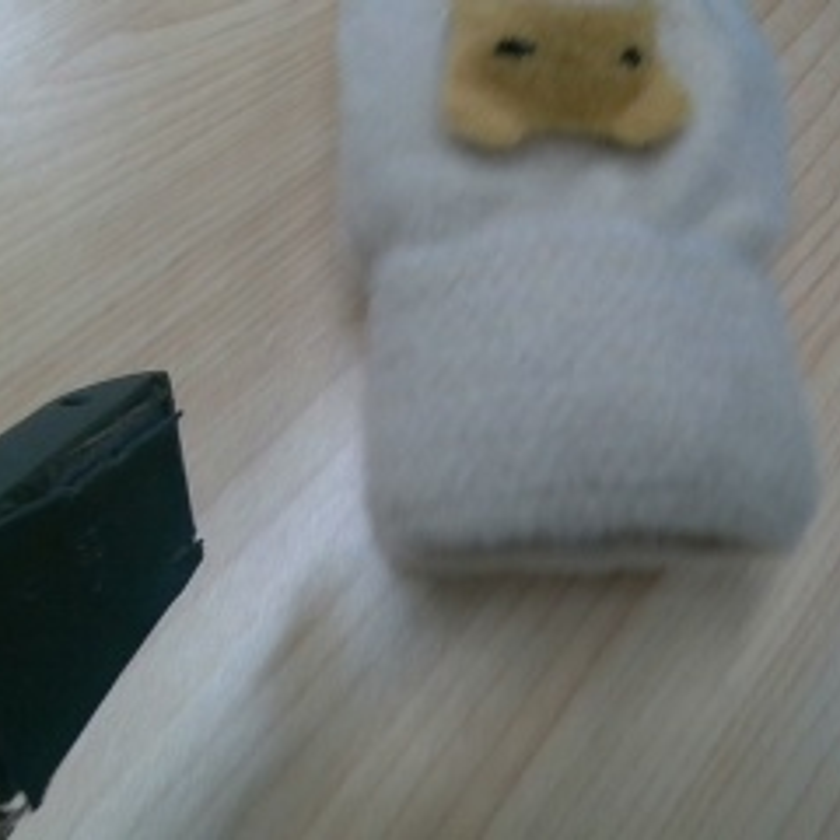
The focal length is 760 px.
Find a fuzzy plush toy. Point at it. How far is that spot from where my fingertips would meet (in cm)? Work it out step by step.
Where the fingertips would meet: pixel (575, 434), depth: about 11.2 cm
Fuzzy plush toy: pixel (565, 127), depth: about 14.0 cm
Ahead = object depth - fingertip depth = 14.0 - 11.2 = 2.8 cm
Right of the fingertips: about 0.1 cm
Down from the fingertips: about -5.6 cm
Total distance = sqrt(ahead^2 + right^2 + down^2) = sqrt(2.8^2 + 0.1^2 + (-5.6)^2) = 6.3 cm
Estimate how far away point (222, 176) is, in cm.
17.3
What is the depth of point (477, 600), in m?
0.14
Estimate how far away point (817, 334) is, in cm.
17.0
